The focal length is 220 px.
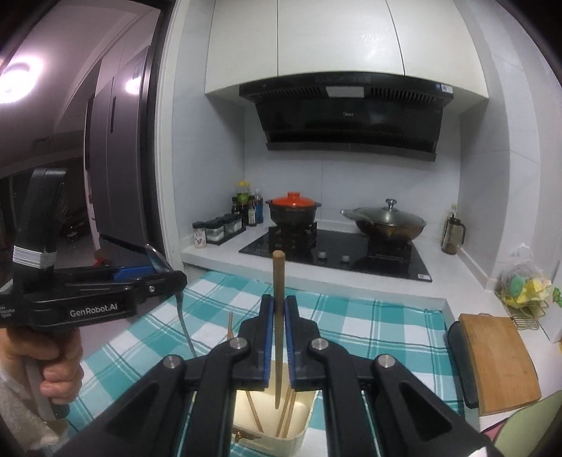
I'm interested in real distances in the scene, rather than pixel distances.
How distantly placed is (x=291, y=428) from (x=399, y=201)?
108.7 cm

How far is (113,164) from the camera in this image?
869 mm

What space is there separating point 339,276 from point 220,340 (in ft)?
1.35

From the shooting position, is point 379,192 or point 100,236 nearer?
point 379,192

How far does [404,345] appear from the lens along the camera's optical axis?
16.80 inches

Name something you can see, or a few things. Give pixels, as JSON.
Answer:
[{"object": "wooden cutting board", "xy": [499, 362]}, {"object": "cream box", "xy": [304, 422]}]

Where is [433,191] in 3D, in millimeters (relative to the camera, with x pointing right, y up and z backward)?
(811, 269, -885)

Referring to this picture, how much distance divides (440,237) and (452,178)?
0.33m

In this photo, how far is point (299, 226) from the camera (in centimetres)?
93.3

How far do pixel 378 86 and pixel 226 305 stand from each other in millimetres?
925

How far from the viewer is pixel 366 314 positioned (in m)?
0.56

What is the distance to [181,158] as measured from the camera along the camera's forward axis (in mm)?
793

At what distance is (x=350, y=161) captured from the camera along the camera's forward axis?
102.6 centimetres

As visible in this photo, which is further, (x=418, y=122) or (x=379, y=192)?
(x=379, y=192)

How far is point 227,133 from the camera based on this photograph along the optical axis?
1043 millimetres

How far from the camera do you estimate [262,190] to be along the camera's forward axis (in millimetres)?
1269

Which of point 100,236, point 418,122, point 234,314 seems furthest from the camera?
point 100,236

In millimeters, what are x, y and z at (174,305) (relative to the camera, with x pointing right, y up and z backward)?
(-322, -196, -605)
